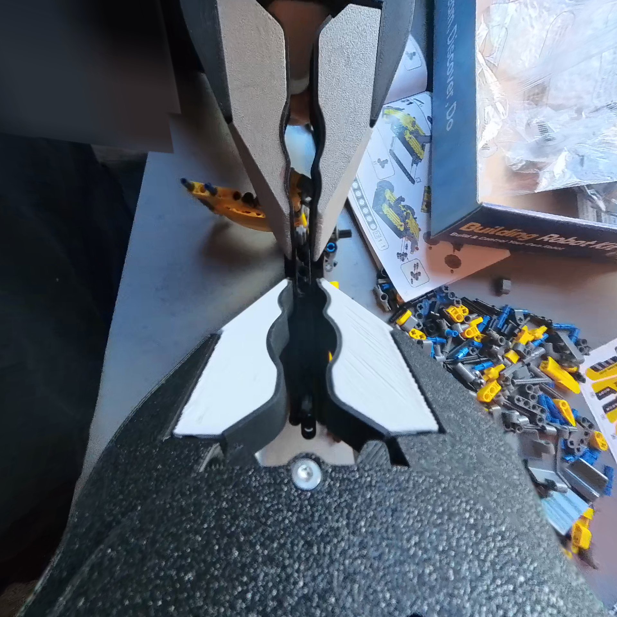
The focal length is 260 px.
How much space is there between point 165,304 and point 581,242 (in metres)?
0.342

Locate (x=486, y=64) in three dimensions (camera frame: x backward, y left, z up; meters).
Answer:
(-0.251, -0.173, 0.236)

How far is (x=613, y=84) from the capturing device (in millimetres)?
232

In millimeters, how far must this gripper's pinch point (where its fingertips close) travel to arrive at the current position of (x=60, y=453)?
191

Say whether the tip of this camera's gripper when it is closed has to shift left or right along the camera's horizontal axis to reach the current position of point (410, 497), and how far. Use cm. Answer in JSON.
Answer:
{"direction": "right", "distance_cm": 2.0}

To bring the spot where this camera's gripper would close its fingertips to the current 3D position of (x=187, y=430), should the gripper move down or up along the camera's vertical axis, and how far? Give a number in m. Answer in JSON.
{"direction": "down", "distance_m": 0.044}

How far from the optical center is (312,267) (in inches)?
5.64

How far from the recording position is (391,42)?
4.20 inches

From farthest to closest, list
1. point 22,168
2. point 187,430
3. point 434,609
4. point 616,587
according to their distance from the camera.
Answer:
point 616,587, point 22,168, point 187,430, point 434,609

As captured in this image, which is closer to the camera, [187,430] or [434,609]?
[434,609]

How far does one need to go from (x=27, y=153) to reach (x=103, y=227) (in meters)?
0.058

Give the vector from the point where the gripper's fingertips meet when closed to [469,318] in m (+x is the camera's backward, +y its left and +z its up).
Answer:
(-0.075, -0.142, -0.023)

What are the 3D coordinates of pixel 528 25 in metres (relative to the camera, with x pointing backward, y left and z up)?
(-0.228, -0.194, 0.250)

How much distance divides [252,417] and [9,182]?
0.200m

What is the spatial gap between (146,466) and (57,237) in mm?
192

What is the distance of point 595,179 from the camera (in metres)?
0.204

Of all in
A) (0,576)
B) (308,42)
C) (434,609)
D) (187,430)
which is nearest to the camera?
(434,609)

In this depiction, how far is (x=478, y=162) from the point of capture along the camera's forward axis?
18.1 centimetres

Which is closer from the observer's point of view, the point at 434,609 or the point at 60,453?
the point at 434,609

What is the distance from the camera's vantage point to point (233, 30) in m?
0.101

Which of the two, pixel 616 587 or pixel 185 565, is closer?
pixel 185 565

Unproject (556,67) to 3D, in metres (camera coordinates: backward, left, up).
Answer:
(-0.247, -0.237, 0.230)

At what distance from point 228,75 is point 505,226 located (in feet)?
0.667

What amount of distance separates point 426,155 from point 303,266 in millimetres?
198

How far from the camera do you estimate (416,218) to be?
239 mm

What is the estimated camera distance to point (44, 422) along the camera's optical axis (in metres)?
0.154

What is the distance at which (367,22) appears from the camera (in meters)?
0.104
